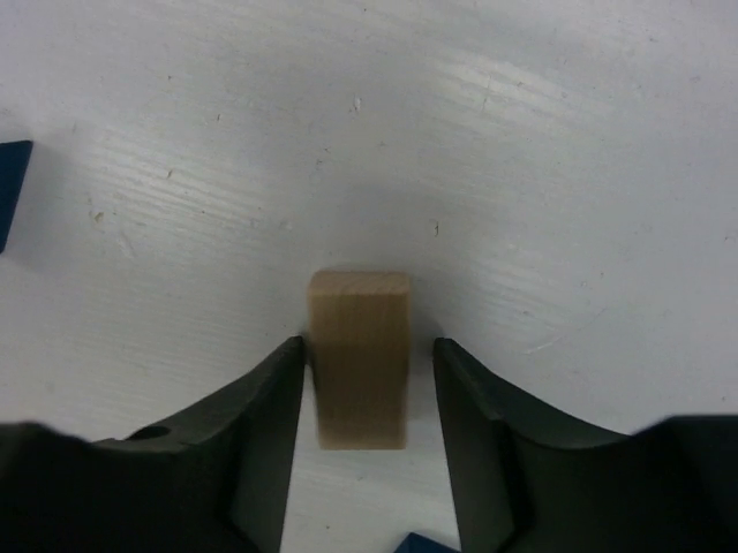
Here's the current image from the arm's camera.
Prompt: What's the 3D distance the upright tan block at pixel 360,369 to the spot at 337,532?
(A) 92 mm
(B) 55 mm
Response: (A)

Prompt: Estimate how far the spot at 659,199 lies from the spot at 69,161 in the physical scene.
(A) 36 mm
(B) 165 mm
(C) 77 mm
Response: (B)

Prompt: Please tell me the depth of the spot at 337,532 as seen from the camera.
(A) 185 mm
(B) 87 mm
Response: (A)

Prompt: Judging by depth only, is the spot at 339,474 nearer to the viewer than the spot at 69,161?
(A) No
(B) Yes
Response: (A)

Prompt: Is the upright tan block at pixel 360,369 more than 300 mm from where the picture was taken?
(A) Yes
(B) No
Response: (B)

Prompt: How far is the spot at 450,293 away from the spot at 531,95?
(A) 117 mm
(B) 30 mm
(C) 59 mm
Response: (C)

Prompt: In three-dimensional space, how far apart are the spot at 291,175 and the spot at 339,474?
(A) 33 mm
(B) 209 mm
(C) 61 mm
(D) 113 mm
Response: (D)

